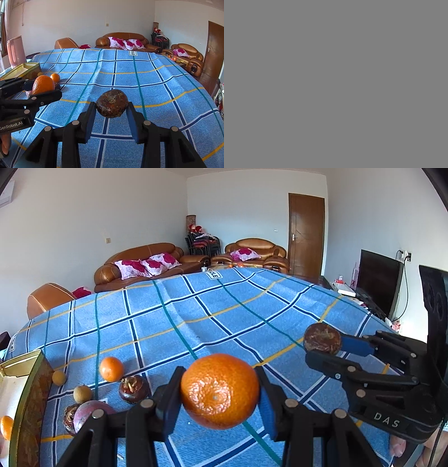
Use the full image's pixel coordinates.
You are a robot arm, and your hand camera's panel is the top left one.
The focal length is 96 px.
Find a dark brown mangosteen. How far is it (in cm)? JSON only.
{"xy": [111, 105], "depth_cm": 10.4}
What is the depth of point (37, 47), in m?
1.886
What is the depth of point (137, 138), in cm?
6.3
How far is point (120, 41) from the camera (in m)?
2.450
